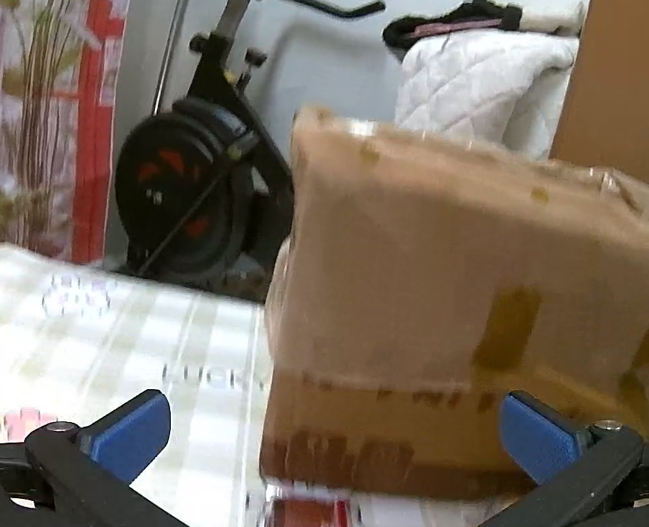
Going straight from the surface at 639,482 to the surface at 410,257 covers 17.2cm.
Looking through the camera, the surface at 513,436 is about 11.4cm away.
Between the surface at 436,263 and the surface at 513,436, the distance is 13.5cm.
The depth of the surface at 436,263 is 24.2cm.
From the camera's viewpoint, the closer of the surface at 602,442 and the surface at 374,524 is the surface at 602,442.
